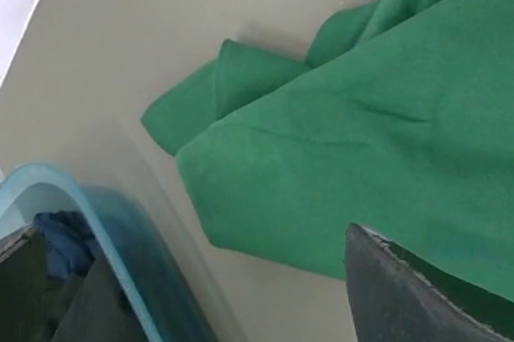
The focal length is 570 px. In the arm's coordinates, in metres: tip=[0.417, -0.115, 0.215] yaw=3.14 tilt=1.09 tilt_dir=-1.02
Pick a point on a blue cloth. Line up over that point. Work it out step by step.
Blue cloth: at (72, 244)
Where the gripper would land: (430, 204)
Error right in the picture ~ -0.292 m
Error up in the picture ~ -0.050 m
Picture right, in the arm's axes = (cos(yaw), sin(yaw)) = (cos(3.14), sin(3.14)) = (-1.000, 0.002)
Picture up, in the arm's axes = (-sin(yaw), cos(yaw)) = (-0.002, -1.000)
Move = error right * picture right + error up * picture up = -0.292 * (-1.000, 0.002) + (-0.050) * (-0.002, -1.000) = (0.292, 0.049) m
Goal = tip + move = (0.417, -0.115) + (0.292, 0.049) = (0.709, -0.066) m
Distance to move = sqrt(0.292**2 + 0.049**2) = 0.296 m
Lined up already (within 0.02 m)? 0.296 >= 0.02, so no
